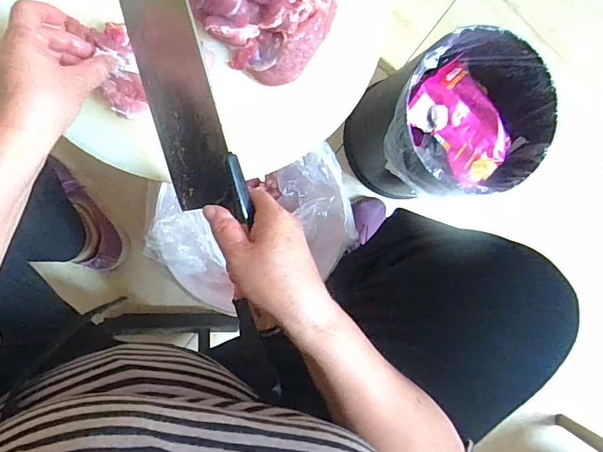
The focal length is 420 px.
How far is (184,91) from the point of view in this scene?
336 mm

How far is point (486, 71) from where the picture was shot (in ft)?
2.20

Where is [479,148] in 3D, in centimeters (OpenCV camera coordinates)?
(25.1, -10.9, 60.0)

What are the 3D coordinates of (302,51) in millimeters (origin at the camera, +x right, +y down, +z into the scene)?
(1, -178, 423)

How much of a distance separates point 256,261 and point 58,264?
53.1 cm

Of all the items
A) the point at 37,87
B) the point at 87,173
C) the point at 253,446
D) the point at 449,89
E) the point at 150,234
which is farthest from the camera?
the point at 87,173

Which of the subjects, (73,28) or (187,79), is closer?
(187,79)

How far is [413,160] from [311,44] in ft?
0.69

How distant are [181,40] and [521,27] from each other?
30.06 inches

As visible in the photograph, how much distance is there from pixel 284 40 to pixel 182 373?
1.063 feet

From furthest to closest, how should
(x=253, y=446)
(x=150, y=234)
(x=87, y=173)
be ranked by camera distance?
(x=87, y=173)
(x=150, y=234)
(x=253, y=446)

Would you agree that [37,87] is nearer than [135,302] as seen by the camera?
Yes

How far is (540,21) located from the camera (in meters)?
0.86

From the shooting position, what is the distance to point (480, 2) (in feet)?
2.65

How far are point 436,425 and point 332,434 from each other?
0.10 meters

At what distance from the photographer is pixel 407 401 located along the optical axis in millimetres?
319

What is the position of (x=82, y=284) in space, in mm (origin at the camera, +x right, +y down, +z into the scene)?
(-363, 96, 684)

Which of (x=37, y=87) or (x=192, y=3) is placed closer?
(x=37, y=87)

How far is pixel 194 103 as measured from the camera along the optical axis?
0.33m

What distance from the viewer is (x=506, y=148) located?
598 millimetres

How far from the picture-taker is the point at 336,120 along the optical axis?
0.47 m

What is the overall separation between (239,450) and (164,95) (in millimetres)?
285

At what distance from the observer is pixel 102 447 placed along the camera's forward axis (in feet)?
0.64
